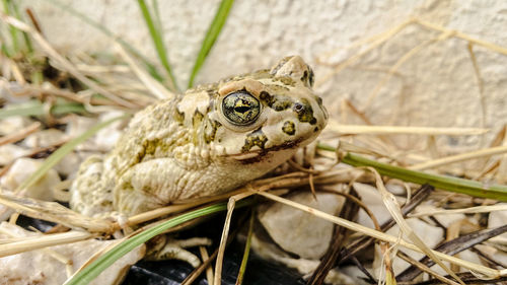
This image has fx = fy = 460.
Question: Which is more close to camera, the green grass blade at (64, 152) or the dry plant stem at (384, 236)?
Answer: For the green grass blade at (64, 152) versus the dry plant stem at (384, 236), closer to the camera is the dry plant stem.

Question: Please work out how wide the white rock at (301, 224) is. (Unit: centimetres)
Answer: The white rock at (301, 224) measures 1.9cm across.

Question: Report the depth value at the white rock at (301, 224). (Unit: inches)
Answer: From where the picture was taken, the white rock at (301, 224) is about 4.6in away.

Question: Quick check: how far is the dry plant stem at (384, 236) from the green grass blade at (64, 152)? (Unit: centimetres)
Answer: As the crow flies, the dry plant stem at (384, 236) to the green grass blade at (64, 152) is 9.5cm.

